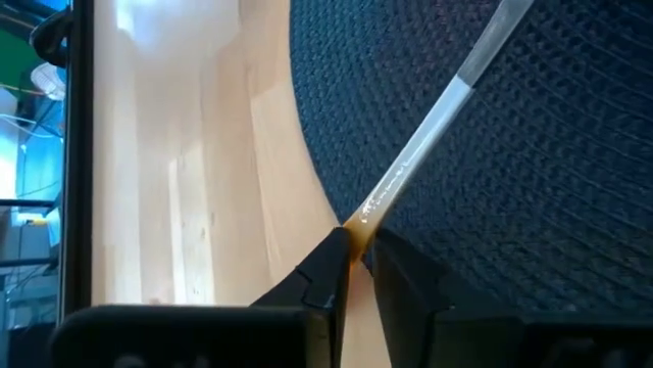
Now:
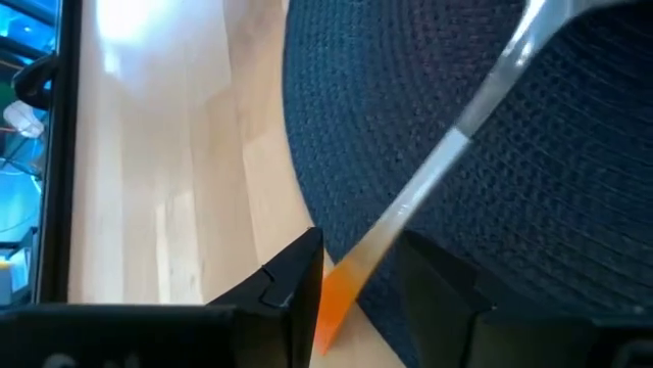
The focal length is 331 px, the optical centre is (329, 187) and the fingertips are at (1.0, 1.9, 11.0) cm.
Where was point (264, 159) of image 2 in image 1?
[271, 113]
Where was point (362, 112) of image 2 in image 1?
[370, 60]
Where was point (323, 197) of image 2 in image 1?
[328, 149]
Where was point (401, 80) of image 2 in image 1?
[412, 24]
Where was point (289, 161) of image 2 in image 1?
[295, 113]
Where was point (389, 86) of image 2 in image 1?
[398, 31]
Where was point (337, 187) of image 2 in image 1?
[342, 139]
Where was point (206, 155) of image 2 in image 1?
[215, 110]
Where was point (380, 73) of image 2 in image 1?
[390, 17]
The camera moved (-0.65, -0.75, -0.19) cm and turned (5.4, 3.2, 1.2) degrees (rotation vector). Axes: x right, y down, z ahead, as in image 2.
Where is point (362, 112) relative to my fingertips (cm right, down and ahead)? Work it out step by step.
Same point in image 1: (370, 60)
Lens distortion: small
With the camera's turn undone = (370, 60) rotated by (-5.4, -3.2, -1.2) degrees = (348, 95)
Parallax in y = 95 - 112 = -17 px
Pixels from centre = 95 - 187 = -92 px
Depth = (focal length * move down - pixels from centre * move ahead) / parallax = (331 * (-0.75) - (-92) * (-0.19)) / (-17) = (-248.25 - 17.48) / (-17) = -265.73 / (-17) = 15.6 cm
Right of the camera = (x - centre x) * depth / focal length = (362 - 329) * 15.6 / 331 = 1.6 cm
Down from the camera = (y - centre y) * depth / focal length = (112 - 187) * 15.6 / 331 = -3.5 cm
Offset = (right, down, depth) - fingertips = (1.6, -3.5, 15.6) - (1.0, 1.9, 11.0) = (0.6, -5.4, 4.6) cm
Would the fingertips close on that exact spot? no
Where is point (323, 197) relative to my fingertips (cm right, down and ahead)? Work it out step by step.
Same point in image 1: (328, 149)
Lens distortion: small
With the camera's turn undone = (328, 149) rotated by (-5.4, -3.2, -1.2) degrees = (309, 181)
Parallax in y = 181 - 197 = -16 px
Pixels from centre = 181 - 187 = -6 px
Depth = (focal length * move down - pixels from centre * move ahead) / parallax = (331 * (-0.75) - (-6) * (-0.19)) / (-16) = (-248.25 - 1.14) / (-16) = -249.39 / (-16) = 15.6 cm
Right of the camera = (x - centre x) * depth / focal length = (323 - 329) * 15.6 / 331 = -0.3 cm
Down from the camera = (y - centre y) * depth / focal length = (197 - 187) * 15.6 / 331 = 0.5 cm
Offset = (right, down, depth) - fingertips = (-0.3, 0.5, 15.6) - (1.0, 1.9, 11.0) = (-1.3, -1.4, 4.6) cm
Would the fingertips close on that exact spot? no
